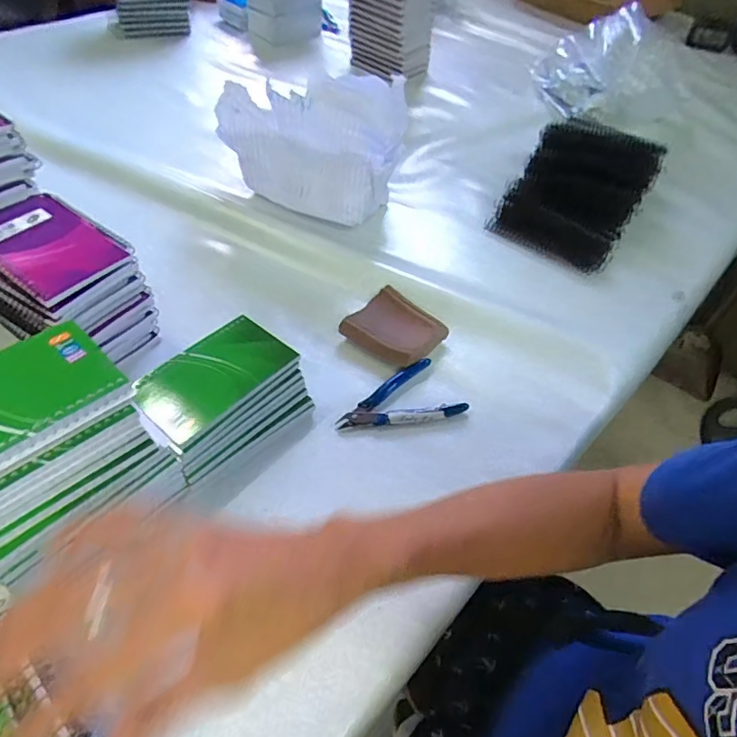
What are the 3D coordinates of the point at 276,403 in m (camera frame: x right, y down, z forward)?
(-0.082, 0.032, 0.454)

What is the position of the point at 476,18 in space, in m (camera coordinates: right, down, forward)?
(0.248, -0.806, 1.191)

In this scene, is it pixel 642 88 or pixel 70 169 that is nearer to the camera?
pixel 70 169

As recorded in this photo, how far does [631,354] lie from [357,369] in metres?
0.30

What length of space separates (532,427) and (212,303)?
0.36 meters

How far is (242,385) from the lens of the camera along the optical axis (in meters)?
0.45

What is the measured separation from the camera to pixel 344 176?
0.62 m

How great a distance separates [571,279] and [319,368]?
1.119 ft

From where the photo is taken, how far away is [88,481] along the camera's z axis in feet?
1.07

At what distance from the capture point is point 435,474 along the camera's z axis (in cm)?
45.2

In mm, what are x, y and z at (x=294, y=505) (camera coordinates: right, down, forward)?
(-62, 115, 428)

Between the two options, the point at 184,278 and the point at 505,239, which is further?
the point at 505,239

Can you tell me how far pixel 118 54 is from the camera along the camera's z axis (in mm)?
1042

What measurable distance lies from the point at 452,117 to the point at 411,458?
2.411 feet

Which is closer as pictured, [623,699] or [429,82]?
[623,699]

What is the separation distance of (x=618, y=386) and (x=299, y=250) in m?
0.40

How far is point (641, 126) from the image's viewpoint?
89.1cm

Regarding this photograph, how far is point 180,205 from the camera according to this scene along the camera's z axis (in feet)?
2.21

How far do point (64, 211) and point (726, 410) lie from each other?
6.340ft

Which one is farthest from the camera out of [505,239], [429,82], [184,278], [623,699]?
[429,82]

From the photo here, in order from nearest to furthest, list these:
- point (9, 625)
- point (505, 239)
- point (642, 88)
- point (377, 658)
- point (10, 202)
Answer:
point (9, 625), point (377, 658), point (10, 202), point (505, 239), point (642, 88)

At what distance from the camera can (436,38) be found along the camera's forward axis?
3.788 feet

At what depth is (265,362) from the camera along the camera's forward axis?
465 mm
